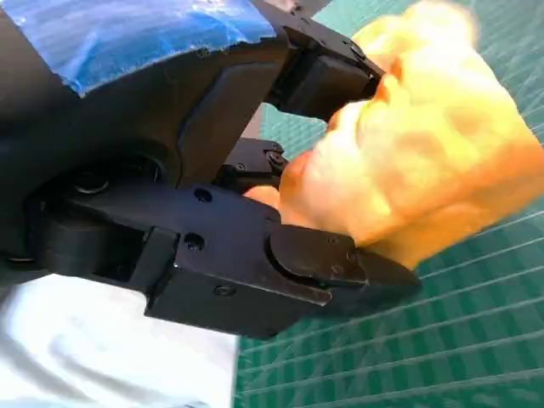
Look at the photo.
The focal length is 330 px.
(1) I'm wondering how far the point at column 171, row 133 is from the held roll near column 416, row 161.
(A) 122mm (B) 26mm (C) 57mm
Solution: C
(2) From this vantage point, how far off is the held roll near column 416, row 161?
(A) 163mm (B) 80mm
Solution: B
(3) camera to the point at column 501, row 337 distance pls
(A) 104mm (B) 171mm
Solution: A
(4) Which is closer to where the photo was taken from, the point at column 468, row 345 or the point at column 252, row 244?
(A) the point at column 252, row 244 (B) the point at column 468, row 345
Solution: A
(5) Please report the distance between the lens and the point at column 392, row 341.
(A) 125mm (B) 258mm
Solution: A
